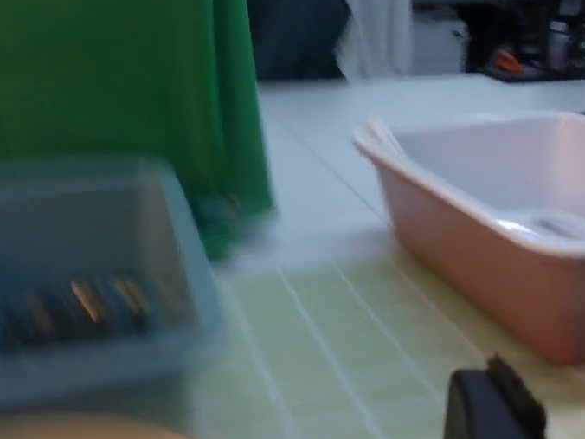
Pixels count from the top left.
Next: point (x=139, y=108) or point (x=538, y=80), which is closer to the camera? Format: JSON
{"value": "point (x=139, y=108)"}
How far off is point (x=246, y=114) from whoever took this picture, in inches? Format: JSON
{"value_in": 25.0}
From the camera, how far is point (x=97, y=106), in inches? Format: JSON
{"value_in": 23.6}
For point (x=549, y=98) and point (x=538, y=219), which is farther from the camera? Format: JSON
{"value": "point (x=549, y=98)"}
